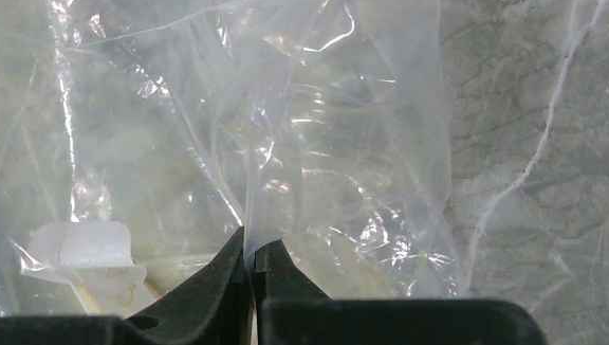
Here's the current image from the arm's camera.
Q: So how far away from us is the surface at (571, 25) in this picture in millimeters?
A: Approximately 124 mm
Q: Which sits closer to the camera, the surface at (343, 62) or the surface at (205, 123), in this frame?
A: The surface at (343, 62)
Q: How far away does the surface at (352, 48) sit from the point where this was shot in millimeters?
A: Approximately 150 mm
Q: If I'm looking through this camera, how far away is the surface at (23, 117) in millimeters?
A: Approximately 229 mm
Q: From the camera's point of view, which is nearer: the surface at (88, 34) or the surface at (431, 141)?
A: The surface at (431, 141)
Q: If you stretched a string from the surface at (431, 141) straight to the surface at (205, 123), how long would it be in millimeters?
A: Approximately 91 mm
